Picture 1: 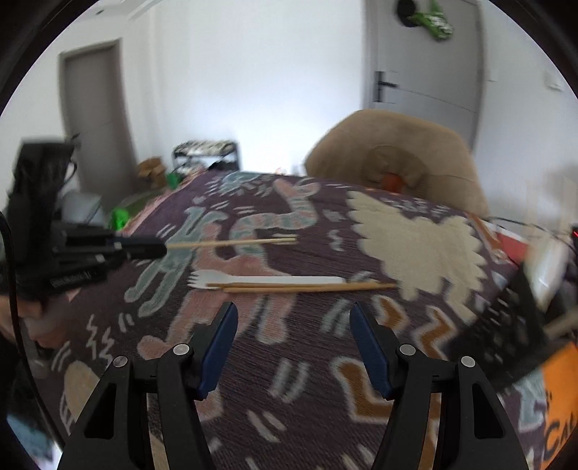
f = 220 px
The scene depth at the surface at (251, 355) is 7.1 inches.
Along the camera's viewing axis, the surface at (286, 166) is 68.6 inches out.
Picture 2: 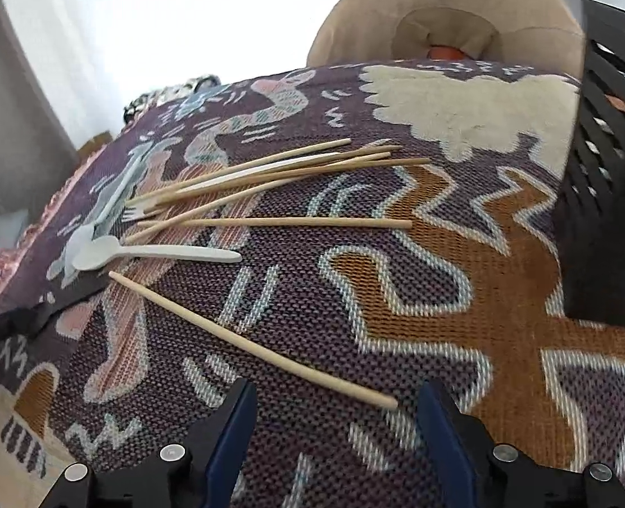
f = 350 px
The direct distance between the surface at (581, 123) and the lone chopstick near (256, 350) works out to 6.9 inches.
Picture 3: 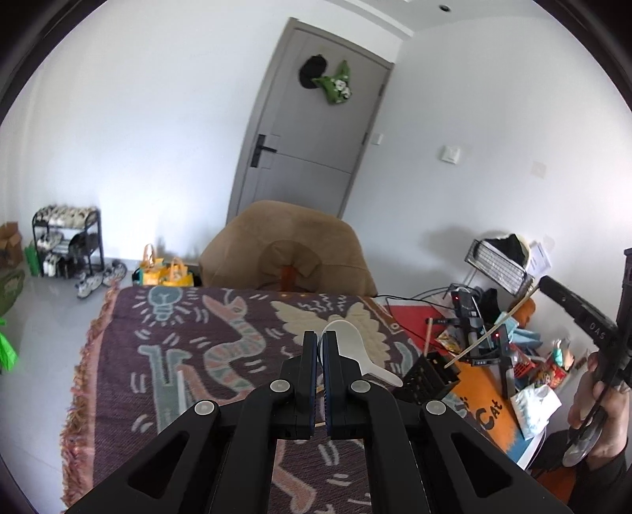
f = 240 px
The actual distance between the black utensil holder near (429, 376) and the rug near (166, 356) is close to 16.6 inches.
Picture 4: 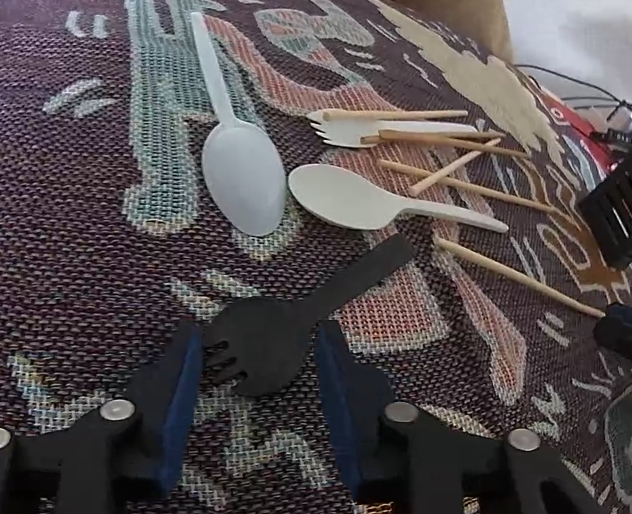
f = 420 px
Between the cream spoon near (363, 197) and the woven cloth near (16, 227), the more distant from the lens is the cream spoon.
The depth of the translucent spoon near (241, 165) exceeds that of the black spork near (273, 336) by 1.1 inches.
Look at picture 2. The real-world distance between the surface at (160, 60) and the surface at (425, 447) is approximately 87.1 inches.
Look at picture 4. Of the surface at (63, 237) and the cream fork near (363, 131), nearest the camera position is the surface at (63, 237).
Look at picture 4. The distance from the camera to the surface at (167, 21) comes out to 8.3 inches.
